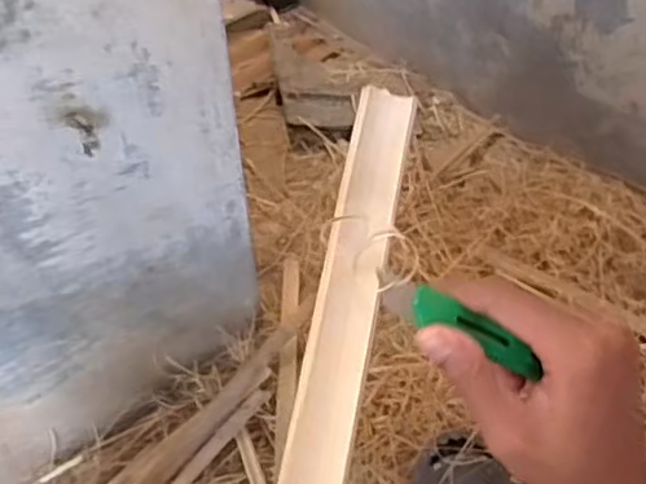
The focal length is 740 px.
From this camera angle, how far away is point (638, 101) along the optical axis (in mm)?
1245

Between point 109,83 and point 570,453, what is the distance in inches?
22.62

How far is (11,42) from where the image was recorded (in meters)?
0.652

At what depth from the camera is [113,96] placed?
75.5 cm

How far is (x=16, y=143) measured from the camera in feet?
2.334

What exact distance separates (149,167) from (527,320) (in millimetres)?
589

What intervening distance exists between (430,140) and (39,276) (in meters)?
0.902

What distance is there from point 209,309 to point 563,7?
31.39 inches

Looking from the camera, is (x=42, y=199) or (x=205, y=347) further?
(x=205, y=347)

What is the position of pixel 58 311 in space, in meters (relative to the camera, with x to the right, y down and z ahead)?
(-0.304, 0.080, 0.874)

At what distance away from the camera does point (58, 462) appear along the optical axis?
1.013 metres

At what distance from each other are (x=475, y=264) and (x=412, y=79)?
56.3 centimetres

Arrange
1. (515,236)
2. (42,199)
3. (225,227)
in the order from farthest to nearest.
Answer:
(515,236) > (225,227) > (42,199)

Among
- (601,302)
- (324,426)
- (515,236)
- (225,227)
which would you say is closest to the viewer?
(324,426)

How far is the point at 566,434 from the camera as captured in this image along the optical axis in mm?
344

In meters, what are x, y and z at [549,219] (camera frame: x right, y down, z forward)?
(0.381, -0.038, 1.236)

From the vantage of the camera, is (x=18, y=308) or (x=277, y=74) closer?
(x=18, y=308)

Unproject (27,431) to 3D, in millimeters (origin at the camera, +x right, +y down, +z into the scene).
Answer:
(-375, 241, 964)

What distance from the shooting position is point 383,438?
1011 millimetres

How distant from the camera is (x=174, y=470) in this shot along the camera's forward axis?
3.310 ft

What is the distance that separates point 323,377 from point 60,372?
2.269 ft

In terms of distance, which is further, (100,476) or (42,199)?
(100,476)

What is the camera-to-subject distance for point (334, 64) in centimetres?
161.9
